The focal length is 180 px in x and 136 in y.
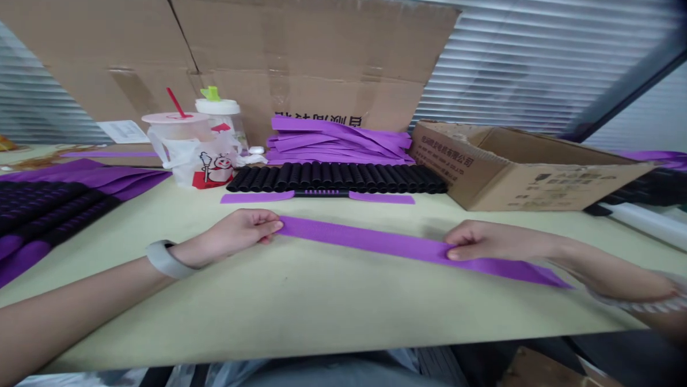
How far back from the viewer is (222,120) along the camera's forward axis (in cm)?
39.1

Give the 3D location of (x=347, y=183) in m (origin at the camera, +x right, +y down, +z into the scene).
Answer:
(0.007, -0.028, 0.387)

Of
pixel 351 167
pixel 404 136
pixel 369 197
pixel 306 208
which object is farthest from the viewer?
pixel 404 136

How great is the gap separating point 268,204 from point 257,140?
348mm

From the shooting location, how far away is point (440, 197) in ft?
1.424

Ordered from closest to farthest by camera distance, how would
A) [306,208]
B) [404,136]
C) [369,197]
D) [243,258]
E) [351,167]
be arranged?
1. [243,258]
2. [306,208]
3. [369,197]
4. [351,167]
5. [404,136]

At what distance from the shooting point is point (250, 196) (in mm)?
362

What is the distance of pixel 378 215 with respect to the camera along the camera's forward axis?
0.351 meters

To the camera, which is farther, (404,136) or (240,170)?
(404,136)

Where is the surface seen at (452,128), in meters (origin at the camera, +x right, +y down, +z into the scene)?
(0.355, -0.284, 0.615)

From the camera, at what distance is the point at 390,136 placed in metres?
0.536

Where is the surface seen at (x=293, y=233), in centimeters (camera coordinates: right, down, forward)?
(-7.6, 8.0, 27.1)

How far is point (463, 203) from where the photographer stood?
1.341 feet

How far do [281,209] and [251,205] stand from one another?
0.209 feet

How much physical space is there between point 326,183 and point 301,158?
0.606ft

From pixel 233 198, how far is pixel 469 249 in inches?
15.97

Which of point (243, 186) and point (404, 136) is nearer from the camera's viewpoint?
point (243, 186)

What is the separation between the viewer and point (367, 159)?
54.7 centimetres

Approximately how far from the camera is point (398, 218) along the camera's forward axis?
35.1 centimetres

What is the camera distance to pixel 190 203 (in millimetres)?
322

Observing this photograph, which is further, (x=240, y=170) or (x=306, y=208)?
(x=240, y=170)

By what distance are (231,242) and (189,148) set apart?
239 mm

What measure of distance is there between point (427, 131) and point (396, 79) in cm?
19.5
